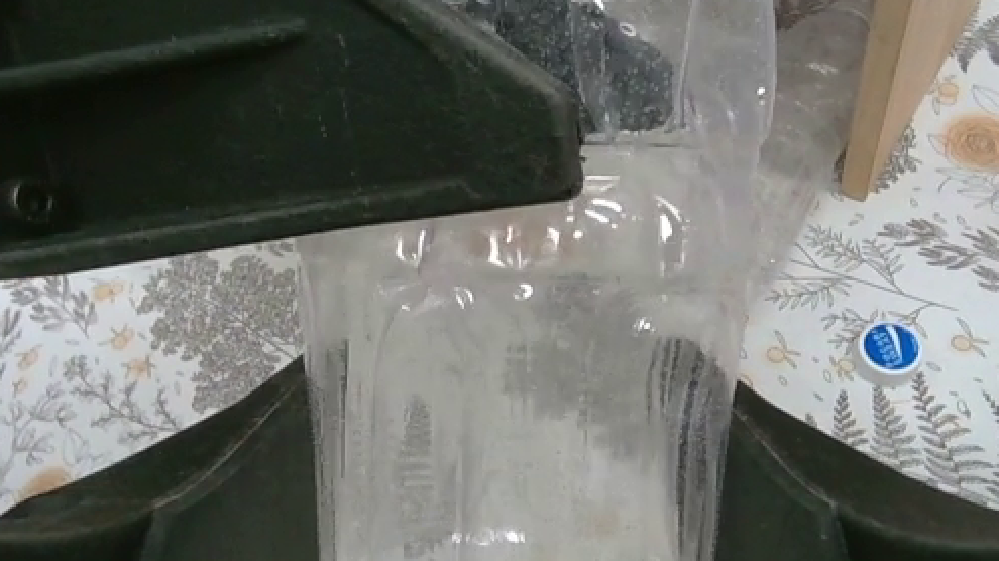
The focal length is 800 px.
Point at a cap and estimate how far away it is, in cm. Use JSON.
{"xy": [889, 348], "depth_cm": 37.9}
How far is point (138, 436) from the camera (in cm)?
46.8
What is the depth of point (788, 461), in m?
0.090
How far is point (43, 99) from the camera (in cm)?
10.5
